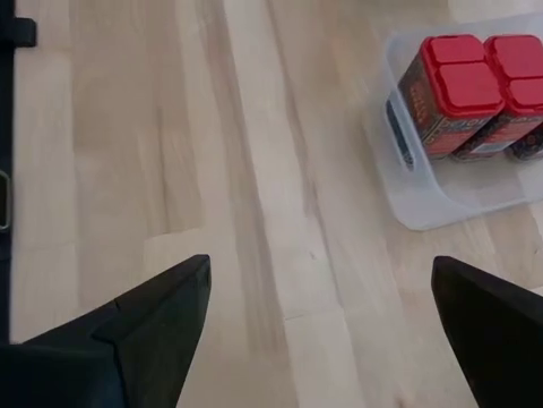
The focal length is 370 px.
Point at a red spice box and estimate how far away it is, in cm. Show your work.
Location: (447, 85)
Endpoints: (429, 38), (470, 136)
Size in pixels = sqrt((470 - 429)^2 + (136 - 38)^2) = 106 px
Real size ≈ 7.6 cm
Depth = focal length * real size / size in pixels = 370 * 7.6 / 106 = 26.5 cm
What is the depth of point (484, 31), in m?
0.37
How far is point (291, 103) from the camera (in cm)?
32.7
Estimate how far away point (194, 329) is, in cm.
9.1
